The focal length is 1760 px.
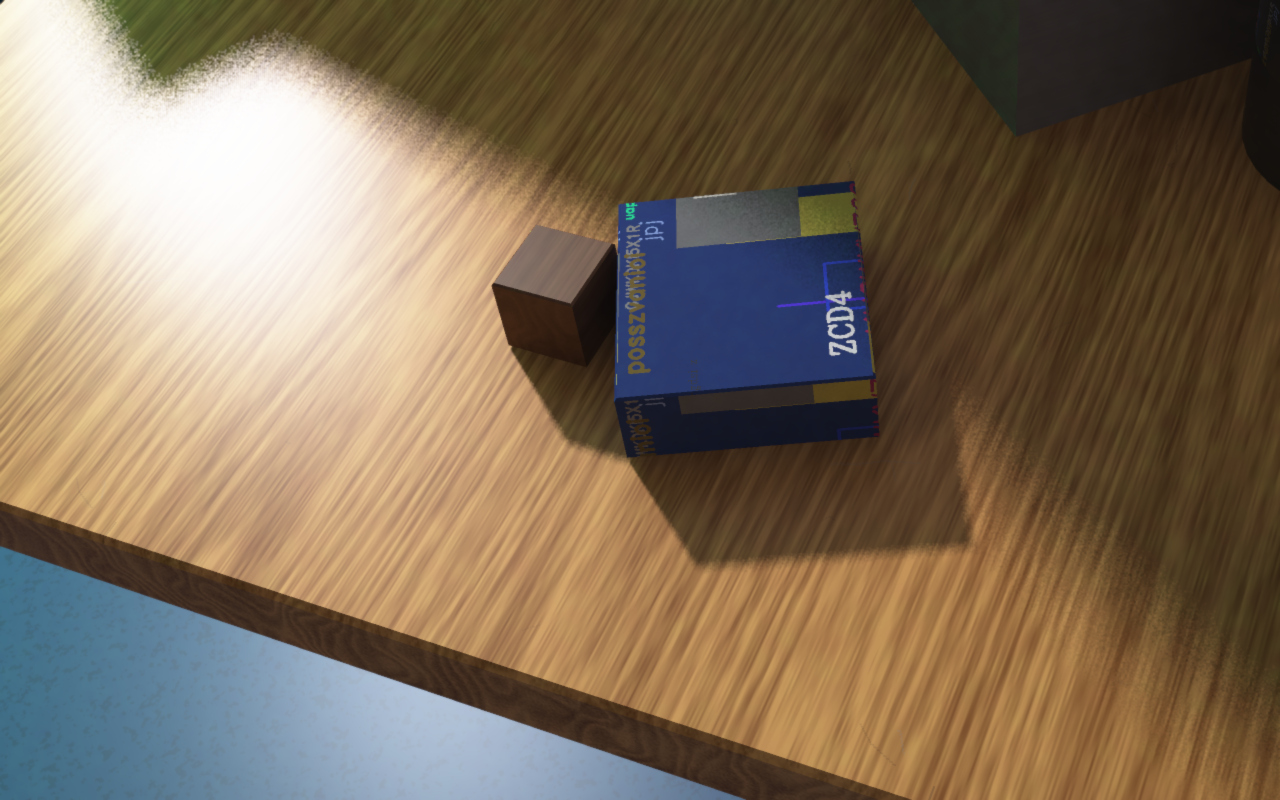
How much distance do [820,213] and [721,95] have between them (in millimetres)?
108

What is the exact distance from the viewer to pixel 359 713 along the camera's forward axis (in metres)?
1.450

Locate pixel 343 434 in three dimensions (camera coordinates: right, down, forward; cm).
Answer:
(-9.6, 1.1, 56.8)

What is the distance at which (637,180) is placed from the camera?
629 millimetres

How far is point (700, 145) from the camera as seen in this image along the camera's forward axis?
63.6 cm

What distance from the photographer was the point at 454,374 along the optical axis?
0.578 m

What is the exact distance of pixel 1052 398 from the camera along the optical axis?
1.759ft

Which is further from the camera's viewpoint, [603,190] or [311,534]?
[603,190]

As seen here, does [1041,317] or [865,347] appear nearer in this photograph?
[865,347]

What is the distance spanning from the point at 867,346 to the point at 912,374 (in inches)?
1.32

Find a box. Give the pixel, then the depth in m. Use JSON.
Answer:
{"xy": [743, 322], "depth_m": 0.537}

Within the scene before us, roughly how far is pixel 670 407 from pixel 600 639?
7.3cm

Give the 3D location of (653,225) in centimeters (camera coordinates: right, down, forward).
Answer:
(0.4, -5.7, 57.1)

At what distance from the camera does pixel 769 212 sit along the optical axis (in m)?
0.567

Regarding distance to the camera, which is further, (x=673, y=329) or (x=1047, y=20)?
(x=1047, y=20)

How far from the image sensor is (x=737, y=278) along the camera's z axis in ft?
1.802

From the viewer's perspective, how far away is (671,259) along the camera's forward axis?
0.559 m

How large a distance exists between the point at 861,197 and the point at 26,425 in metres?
0.294
